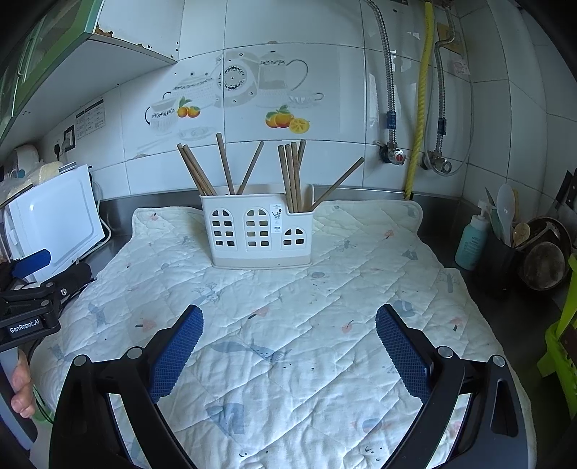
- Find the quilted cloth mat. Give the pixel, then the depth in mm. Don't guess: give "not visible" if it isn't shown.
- <288, 325>, 290 mm
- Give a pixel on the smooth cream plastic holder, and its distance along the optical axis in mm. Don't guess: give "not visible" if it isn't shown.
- <257, 231>, 376 mm
